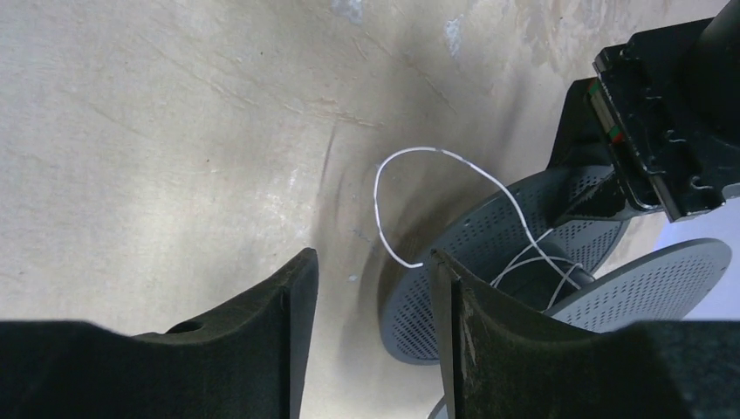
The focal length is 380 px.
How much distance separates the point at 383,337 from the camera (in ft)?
0.81

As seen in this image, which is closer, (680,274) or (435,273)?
(435,273)

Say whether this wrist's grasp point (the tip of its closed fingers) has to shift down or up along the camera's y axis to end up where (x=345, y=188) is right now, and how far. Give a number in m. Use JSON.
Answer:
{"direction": "up", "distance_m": 0.031}

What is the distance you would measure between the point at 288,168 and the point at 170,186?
0.178 ft

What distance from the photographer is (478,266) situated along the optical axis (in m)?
0.22

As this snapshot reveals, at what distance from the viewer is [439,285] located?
127 mm

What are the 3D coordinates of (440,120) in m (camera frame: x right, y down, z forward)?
(0.039, -0.059, 0.237)

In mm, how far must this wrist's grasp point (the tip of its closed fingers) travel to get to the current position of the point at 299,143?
77

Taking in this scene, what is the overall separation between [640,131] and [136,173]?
206 mm

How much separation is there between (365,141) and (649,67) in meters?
0.13

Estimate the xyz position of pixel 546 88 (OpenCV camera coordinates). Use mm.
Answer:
(127, -95, 282)

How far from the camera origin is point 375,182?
0.23m

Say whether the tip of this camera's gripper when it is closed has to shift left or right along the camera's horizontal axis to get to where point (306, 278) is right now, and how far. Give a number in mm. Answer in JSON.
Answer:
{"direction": "left", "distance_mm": 21}

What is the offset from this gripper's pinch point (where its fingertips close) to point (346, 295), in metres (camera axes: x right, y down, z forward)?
(-0.018, 0.035, 0.091)

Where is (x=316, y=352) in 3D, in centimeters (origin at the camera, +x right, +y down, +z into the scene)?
(-3.9, 8.7, 24.2)

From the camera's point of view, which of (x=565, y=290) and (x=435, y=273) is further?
(x=565, y=290)

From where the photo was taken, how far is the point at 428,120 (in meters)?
0.23

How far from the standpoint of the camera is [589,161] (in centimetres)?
20.5

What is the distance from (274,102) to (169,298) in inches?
4.20

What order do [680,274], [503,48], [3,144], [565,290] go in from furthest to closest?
[503,48], [565,290], [680,274], [3,144]

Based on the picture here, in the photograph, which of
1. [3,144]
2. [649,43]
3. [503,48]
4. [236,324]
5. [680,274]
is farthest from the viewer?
[503,48]

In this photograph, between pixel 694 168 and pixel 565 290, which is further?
pixel 565 290

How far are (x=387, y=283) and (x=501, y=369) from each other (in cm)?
19.4

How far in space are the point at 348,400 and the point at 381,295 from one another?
0.08 meters

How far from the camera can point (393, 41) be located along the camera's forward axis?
202 millimetres

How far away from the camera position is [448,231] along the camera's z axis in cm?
19.8

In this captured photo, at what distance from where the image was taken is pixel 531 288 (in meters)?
0.22
